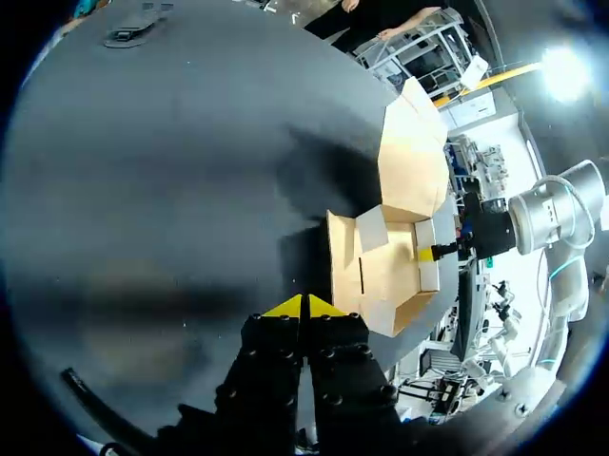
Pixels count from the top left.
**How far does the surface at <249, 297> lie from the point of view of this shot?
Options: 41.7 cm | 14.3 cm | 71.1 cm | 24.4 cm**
14.3 cm

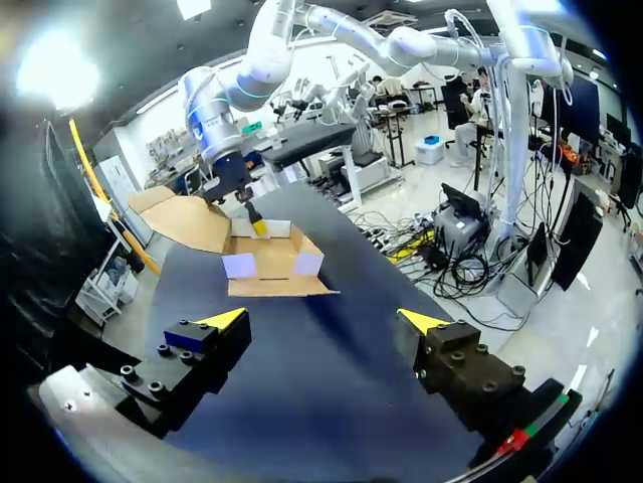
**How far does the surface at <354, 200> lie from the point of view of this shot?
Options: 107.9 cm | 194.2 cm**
194.2 cm

